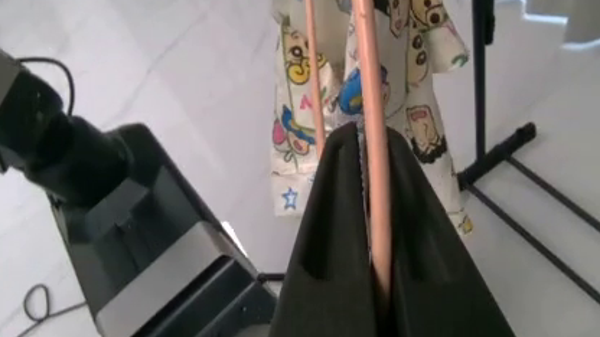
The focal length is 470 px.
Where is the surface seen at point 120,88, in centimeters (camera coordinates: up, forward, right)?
(34.5, 201.6, -76.7)

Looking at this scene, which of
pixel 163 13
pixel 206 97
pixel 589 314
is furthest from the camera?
pixel 163 13

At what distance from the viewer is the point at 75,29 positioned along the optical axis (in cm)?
244.2

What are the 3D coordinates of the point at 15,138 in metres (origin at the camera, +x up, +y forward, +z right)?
(0.027, 0.430, -0.257)

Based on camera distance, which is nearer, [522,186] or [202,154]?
[522,186]

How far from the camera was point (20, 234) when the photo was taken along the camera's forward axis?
1.630 metres

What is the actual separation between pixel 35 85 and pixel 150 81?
1.605 meters

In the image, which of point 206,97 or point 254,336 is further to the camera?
point 206,97

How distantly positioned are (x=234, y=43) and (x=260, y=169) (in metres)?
0.692

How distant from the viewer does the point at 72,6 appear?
102.13 inches

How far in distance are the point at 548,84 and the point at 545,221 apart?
494 millimetres

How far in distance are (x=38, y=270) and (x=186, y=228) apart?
1.272 metres

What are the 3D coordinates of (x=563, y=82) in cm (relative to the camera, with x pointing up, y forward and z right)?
(26.7, 139.4, 81.8)

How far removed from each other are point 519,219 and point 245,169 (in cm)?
84.2

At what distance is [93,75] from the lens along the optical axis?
213.8cm

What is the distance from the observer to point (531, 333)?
1.031 m

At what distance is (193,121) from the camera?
5.752ft

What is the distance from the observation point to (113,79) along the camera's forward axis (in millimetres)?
2067

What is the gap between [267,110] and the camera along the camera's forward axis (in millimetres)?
1678

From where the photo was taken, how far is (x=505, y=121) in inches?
54.14

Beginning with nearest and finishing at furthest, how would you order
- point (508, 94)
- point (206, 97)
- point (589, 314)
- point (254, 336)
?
point (254, 336) < point (589, 314) < point (508, 94) < point (206, 97)

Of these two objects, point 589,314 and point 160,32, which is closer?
point 589,314

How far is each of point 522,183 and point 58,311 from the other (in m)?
1.362
